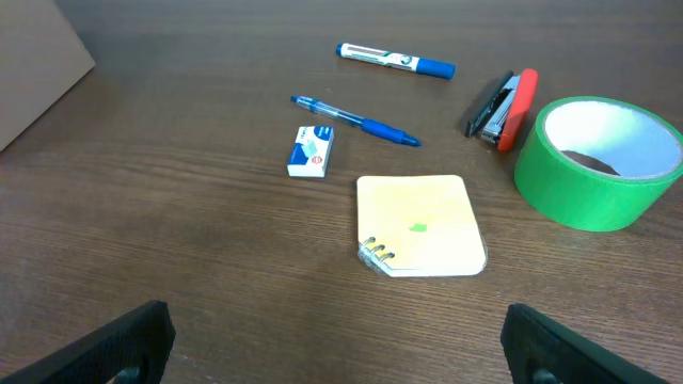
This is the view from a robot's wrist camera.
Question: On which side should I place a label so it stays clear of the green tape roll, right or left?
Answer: Left

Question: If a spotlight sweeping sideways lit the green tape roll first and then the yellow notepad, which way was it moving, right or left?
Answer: Left

